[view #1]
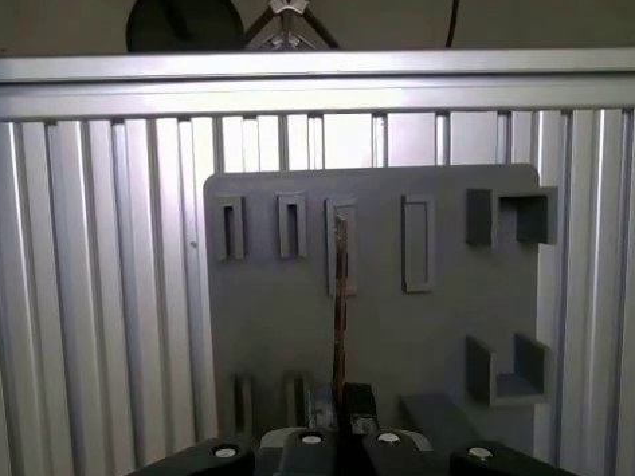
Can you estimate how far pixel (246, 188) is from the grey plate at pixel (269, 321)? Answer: 0.083 m
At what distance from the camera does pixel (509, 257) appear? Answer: 0.338 m
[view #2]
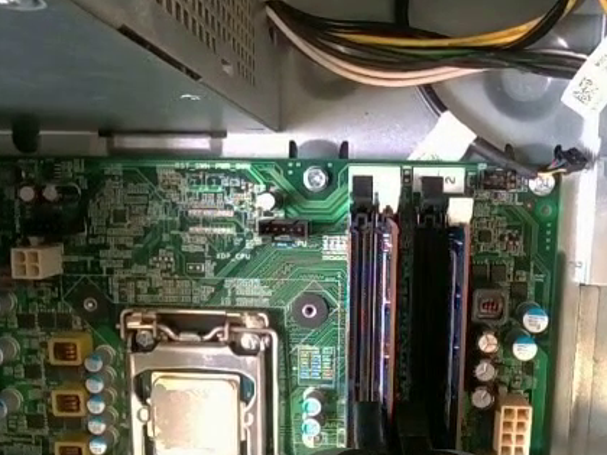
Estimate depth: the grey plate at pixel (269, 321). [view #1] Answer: 0.326 m
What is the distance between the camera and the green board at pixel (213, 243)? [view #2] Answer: 0.192 m
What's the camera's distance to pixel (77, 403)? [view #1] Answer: 0.327 m
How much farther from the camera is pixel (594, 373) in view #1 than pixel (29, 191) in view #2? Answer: 0.172 m
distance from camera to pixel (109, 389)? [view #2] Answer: 0.198 m
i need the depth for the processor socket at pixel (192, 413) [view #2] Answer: 0.192 m
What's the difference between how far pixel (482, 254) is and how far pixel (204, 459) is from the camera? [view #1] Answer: 0.229 m
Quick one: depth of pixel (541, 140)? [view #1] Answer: 0.340 m
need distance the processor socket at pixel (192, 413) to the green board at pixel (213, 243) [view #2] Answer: 0.058 m
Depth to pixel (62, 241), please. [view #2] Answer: 0.198 m
